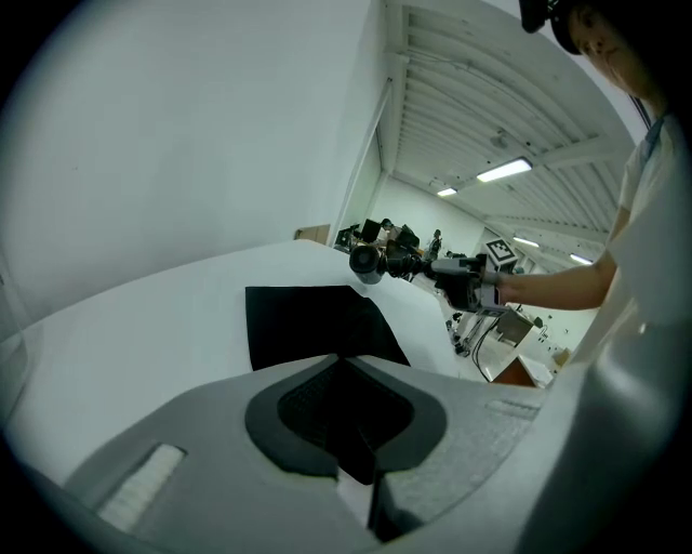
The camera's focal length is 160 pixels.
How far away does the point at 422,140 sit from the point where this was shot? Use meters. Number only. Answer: 2.349
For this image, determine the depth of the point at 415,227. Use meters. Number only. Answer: 4.725
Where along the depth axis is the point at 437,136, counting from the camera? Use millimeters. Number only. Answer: 2015
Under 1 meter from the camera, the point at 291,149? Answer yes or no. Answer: yes
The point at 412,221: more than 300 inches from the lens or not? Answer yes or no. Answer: no
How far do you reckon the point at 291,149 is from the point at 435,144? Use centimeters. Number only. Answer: 314.0
